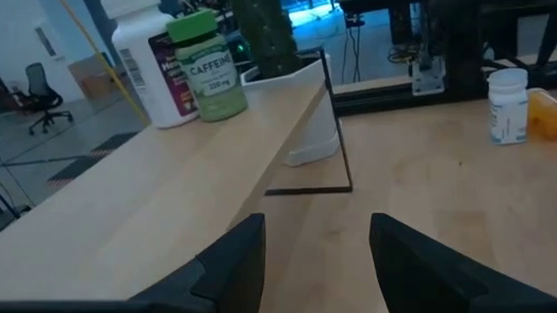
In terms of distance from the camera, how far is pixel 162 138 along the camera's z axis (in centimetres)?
33.5

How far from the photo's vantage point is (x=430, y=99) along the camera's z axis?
0.568 m

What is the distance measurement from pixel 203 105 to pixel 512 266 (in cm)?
30.3

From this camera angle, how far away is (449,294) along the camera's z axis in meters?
0.061

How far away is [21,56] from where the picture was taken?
15.903 feet

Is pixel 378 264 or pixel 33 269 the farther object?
pixel 33 269

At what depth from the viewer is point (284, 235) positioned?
1.271ft

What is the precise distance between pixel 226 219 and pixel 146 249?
4.4 centimetres

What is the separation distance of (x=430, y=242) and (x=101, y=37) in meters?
5.686

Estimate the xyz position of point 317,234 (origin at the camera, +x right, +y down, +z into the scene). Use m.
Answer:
(0.043, 0.086, 0.374)

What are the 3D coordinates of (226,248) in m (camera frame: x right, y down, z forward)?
(-0.012, 0.021, 0.079)

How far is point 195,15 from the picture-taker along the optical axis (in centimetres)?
30.6

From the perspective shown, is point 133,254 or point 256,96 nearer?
point 133,254

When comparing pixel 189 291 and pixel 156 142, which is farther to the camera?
pixel 156 142

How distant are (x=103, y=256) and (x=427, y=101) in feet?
1.761

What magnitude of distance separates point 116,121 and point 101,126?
6.48 inches

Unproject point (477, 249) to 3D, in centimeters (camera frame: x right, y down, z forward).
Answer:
(17.6, 8.2, 29.6)

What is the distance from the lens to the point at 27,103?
4.432m

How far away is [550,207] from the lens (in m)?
0.314

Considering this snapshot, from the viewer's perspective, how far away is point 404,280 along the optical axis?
0.080m

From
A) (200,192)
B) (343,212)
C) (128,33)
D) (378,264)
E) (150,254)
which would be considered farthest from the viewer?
(343,212)

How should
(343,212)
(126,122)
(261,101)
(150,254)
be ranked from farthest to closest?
1. (126,122)
2. (343,212)
3. (261,101)
4. (150,254)

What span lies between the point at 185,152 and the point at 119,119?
13.022 feet
